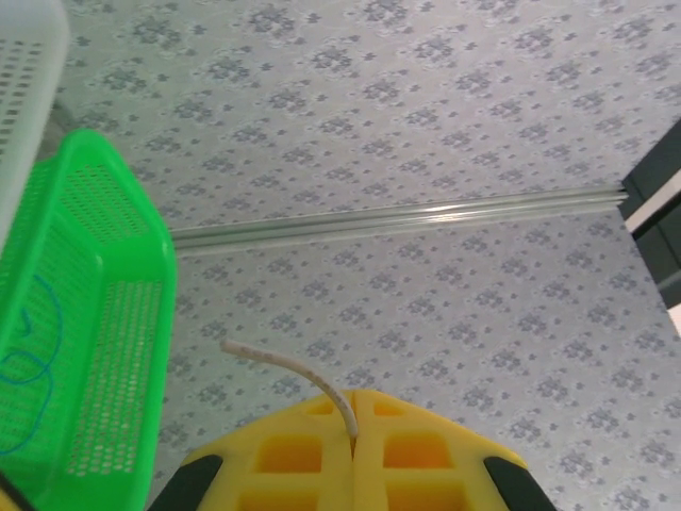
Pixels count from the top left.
Operator: The spot at 296,338 or the spot at 364,76: which one is farther away from the camera?
Robot: spot at 296,338
Operator: The spot at 269,49 or the spot at 209,270: which one is farther away from the camera?
Robot: spot at 209,270
Operator: The spot at 361,282 or the spot at 21,431: which one is farther away from the camera?
Robot: spot at 361,282
Operator: Checking: how far is the spot at 581,389 from my camera right now in centimetres? Roughly is fine. Leave out the unit.
Robot: 71
Operator: What distance separates the spot at 581,389 from the spot at 21,431 in centimetres? Roughly is fine. Leave out the unit.
Robot: 79
Operator: In three-dimensional space, how far apart are the spot at 361,282 and the spot at 364,76 in centimetres? Roughly is fine. Leave out the unit.
Robot: 39
